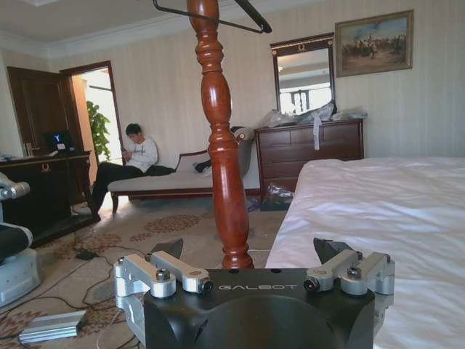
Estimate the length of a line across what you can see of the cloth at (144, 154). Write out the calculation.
Real size ≈ 34.0 cm
Edges: (132, 154), (157, 154)
Apparent size = 157 - 132 = 25 px
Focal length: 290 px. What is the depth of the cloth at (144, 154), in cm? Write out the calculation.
Distance from the camera = focal length * real size / apparent size = 290 * 34.0 / 25 = 394.4 cm
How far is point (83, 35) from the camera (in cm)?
421.9
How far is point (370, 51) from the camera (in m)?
3.299
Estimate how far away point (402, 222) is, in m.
0.645
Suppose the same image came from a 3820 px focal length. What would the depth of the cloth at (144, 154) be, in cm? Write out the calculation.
Distance from the camera = focal length * real size / apparent size = 3820 * 34.0 / 25 = 5195.2 cm
